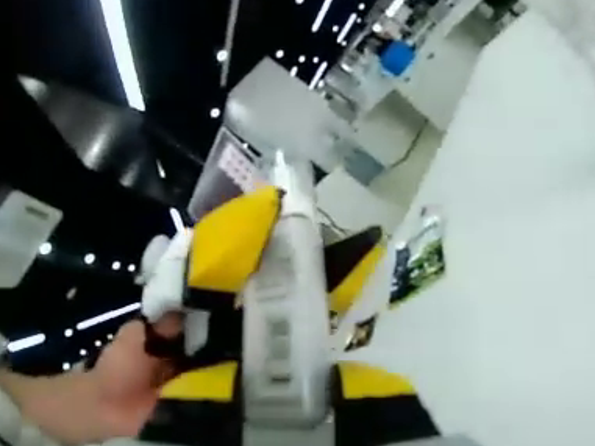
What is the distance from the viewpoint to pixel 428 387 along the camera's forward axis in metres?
0.287

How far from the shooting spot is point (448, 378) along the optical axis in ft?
0.895

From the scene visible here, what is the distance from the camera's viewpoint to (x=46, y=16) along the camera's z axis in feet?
4.254

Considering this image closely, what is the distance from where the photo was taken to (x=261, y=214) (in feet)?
0.333

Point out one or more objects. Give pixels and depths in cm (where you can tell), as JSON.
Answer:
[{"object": "packet", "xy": [417, 262], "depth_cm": 48.6}, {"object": "tube", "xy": [577, 21]}]

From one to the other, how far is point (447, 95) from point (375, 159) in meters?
1.472

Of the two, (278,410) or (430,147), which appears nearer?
(278,410)

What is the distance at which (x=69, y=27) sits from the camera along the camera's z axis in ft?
5.073

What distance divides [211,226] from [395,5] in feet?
20.868

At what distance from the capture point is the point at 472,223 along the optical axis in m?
0.419

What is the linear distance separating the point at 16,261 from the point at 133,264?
10.916 feet

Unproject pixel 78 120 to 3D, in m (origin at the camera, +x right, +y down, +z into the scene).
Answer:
(-0.504, -0.237, 0.608)

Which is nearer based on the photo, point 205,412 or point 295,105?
point 205,412

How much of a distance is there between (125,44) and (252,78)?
10.041ft

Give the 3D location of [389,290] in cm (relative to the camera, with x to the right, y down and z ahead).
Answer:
(15.1, 11.1, 51.2)

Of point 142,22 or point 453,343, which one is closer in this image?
point 453,343

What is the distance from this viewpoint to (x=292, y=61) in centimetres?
529.5

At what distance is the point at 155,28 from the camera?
8.086 ft
